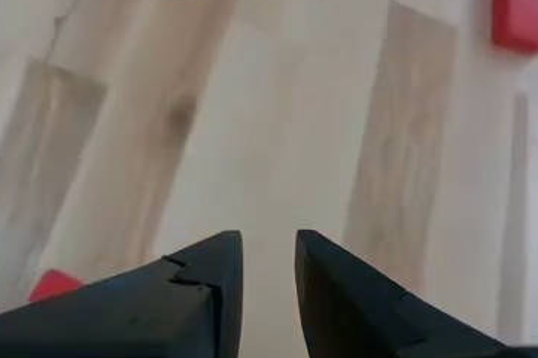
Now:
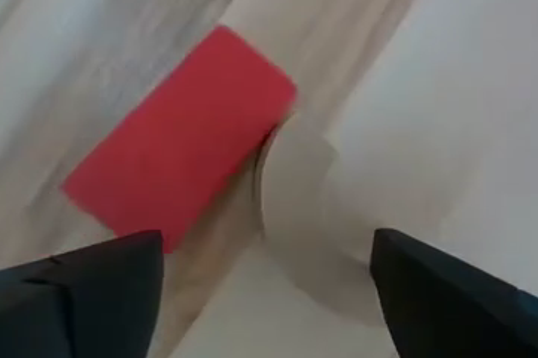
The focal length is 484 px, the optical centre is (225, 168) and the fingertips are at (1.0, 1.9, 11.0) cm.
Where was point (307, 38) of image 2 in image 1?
[100, 259]
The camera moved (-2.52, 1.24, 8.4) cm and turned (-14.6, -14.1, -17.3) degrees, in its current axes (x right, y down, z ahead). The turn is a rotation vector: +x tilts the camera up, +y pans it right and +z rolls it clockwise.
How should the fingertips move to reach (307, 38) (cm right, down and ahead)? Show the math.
Match in image 1: (100, 259)
Lens distortion: small
Corrected for the turn = (100, 259) rotated by (14.6, 14.1, 17.3) degrees = (219, 113)
Shift in x = 219 - 307 = -88 px
Pixels from centre = 219 - 225 = -6 px
Depth = (focal length * move right - pixels from centre * move ahead) / shift = (484 * (-2.52) - (-6) * 8.4) / (-88) = (-1219.68 - (-50.4)) / (-88) = -1169.28 / (-88) = 13.3 cm
Right of the camera = (x - centre x) * depth / focal length = (307 - 225) * 13.3 / 484 = 2.3 cm
Down from the camera = (y - centre y) * depth / focal length = (38 - 168) * 13.3 / 484 = -3.6 cm
From the fingertips = (right, down, depth) - fingertips = (2.3, -3.6, 13.3) - (1.0, 1.9, 11.0) = (1.3, -5.5, 2.3) cm
Between the fingers? no
